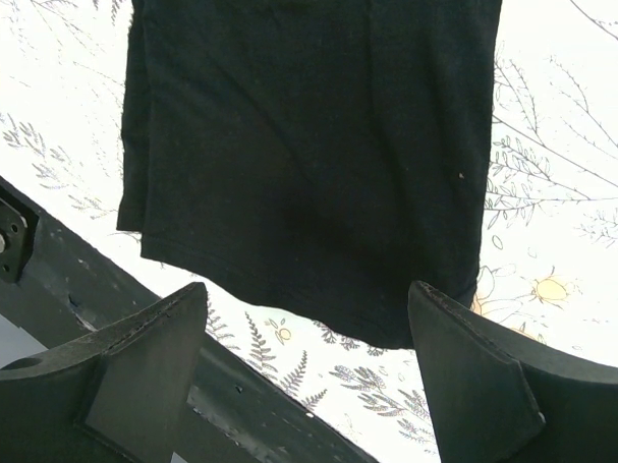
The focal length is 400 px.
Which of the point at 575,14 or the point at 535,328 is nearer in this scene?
the point at 575,14

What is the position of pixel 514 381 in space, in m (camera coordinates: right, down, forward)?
(0.038, 0.027, 0.072)

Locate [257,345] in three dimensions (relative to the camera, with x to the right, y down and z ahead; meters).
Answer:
(-0.033, 0.072, 0.251)

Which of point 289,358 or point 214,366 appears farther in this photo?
point 214,366

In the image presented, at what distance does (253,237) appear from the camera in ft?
0.70

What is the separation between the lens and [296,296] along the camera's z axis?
0.730 ft

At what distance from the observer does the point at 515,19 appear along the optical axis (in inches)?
6.23

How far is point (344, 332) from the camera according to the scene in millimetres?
224

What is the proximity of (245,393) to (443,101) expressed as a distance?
0.711 ft

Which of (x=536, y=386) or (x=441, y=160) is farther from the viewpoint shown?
(x=441, y=160)

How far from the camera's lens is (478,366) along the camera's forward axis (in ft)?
0.29

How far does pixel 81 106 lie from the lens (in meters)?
0.24

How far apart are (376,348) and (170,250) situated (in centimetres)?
13.0

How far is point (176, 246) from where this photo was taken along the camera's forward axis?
0.23 metres

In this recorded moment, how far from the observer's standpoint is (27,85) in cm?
25.0

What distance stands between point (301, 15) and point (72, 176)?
0.18 m

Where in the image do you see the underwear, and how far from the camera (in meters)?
[312, 145], 0.188 meters

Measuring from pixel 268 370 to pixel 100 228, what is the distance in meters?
0.15
